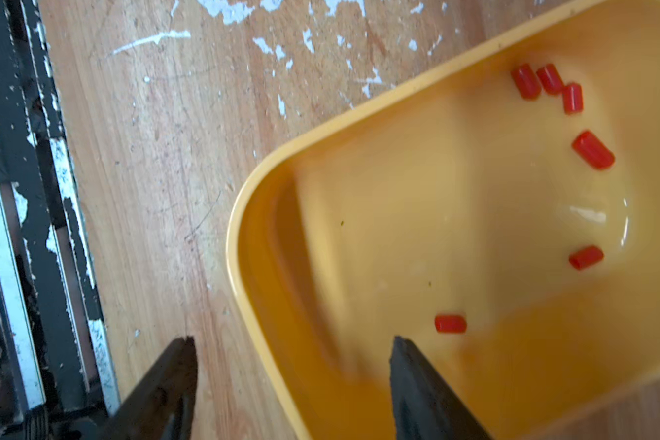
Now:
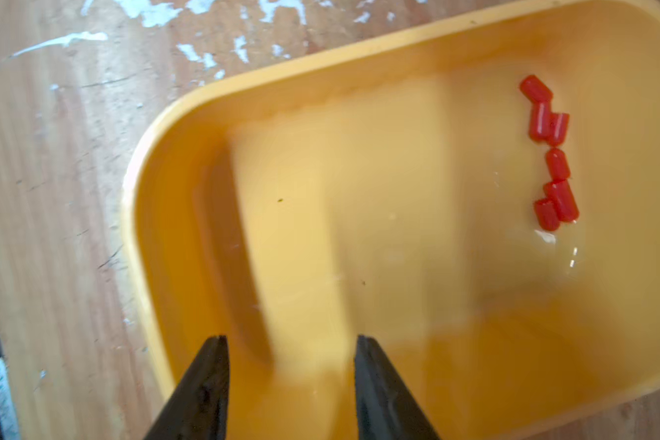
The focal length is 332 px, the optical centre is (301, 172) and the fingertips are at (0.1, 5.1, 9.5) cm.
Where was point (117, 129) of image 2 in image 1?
[200, 115]
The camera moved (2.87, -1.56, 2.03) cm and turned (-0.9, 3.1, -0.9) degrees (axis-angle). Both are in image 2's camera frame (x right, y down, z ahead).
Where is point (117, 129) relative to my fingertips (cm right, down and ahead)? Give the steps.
Same point in image 1: (200, 115)
Lens distortion: small
Without the rotation = (200, 115) rotated by (0.9, -3.1, 0.9) degrees = (181, 107)
Disparity in x = 181 − 117 = 64 px
Pixels from centre = 181 − 301 = -120 px
Depth = (focal length × move right − pixels from centre × move ahead) ÷ disparity = (332 × 2.87 − (-120) × 2.03) ÷ 64 = (952.84 − (-243.6)) ÷ 64 = 1196.44 ÷ 64 = 18.7 cm
Right of the camera = (x − centre x) × depth ÷ focal length = (117 − 301) × 18.7 ÷ 332 = -10.4 cm
Down from the camera = (y − centre y) × depth ÷ focal length = (129 − 172) × 18.7 ÷ 332 = -2.4 cm
Offset = (right, down, depth) − fingertips = (-10.4, -2.4, 18.7) − (0.1, 5.1, 9.5) = (-10.5, -7.5, 9.2) cm
Between the fingers? no
